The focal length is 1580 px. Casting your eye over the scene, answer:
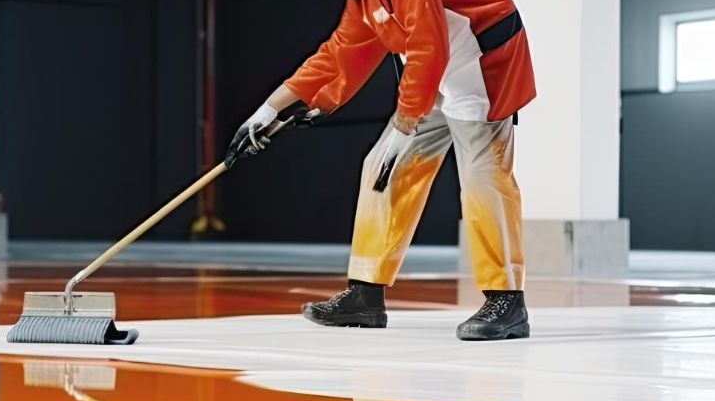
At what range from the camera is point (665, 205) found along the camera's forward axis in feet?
62.6

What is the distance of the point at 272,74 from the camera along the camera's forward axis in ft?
78.1

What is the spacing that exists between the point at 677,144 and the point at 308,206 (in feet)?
21.7

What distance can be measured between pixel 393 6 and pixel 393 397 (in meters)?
1.54

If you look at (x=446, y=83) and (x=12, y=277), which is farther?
(x=12, y=277)

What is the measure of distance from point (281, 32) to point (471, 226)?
19.7 meters

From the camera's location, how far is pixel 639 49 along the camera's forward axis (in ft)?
62.8

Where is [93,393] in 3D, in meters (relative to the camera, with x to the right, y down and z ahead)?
(-0.50, 0.36, 2.96)

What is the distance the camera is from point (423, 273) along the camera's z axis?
9.84 metres

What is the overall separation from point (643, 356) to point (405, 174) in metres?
1.03

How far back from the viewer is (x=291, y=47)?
77.4 ft

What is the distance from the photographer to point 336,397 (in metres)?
2.95

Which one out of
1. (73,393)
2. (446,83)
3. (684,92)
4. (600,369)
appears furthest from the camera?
(684,92)

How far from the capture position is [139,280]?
28.6 ft

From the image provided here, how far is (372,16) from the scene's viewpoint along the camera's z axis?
4347 mm

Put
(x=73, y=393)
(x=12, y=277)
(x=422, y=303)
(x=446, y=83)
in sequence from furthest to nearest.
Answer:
(x=12, y=277)
(x=422, y=303)
(x=446, y=83)
(x=73, y=393)

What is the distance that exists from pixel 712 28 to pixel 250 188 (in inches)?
342

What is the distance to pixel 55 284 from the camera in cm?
775

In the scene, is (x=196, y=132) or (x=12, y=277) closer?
(x=12, y=277)

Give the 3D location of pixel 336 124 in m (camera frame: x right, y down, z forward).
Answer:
(-0.30, -1.09, 22.83)

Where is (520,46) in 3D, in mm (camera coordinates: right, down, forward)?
(450, -426, 4428)

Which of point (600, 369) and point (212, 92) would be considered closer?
point (600, 369)

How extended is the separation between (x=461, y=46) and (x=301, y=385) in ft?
4.96
